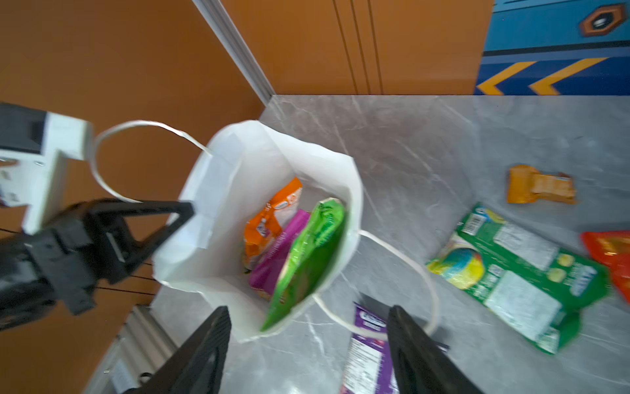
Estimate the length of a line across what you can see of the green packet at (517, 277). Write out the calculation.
Actual size ~ 12.0 cm
Opposite edges: (493, 312), (545, 239)
Apparent size = sqrt((545 - 493)**2 + (312 - 239)**2) = 90 px
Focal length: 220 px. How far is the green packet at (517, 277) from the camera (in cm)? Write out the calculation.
Depth = focal length * actual size / apparent size = 220 * 12.0 / 90 = 29.3 cm
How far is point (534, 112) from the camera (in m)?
0.407
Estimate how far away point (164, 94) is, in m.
0.558
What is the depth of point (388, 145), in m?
0.502
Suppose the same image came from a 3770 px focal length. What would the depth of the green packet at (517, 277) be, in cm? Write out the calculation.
Depth = focal length * actual size / apparent size = 3770 * 12.0 / 90 = 502.7 cm
